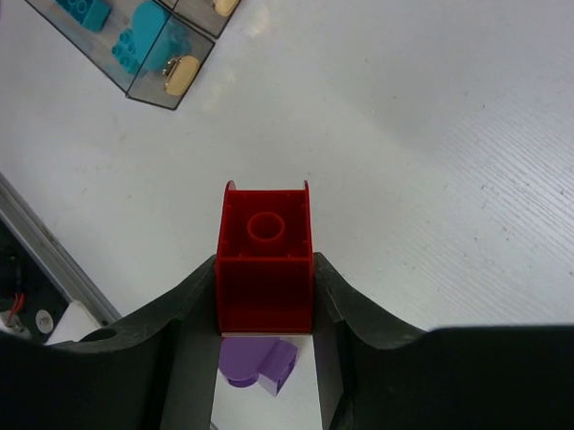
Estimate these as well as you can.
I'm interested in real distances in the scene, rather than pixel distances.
range the spot at pixel (x=374, y=15) to the spot at pixel (x=370, y=117): 8.1 centimetres
the spot at pixel (x=466, y=65) distance to camera: 28.1 centimetres
the spot at pixel (x=415, y=295) range from camera: 30.7 centimetres
estimated depth of the spot at pixel (x=463, y=103): 28.4 centimetres
additional distance the spot at pixel (x=370, y=117) beyond the spot at pixel (x=338, y=383): 23.6 centimetres
range offset the spot at pixel (x=183, y=92) behind the spot at pixel (x=374, y=15): 5.3 centimetres
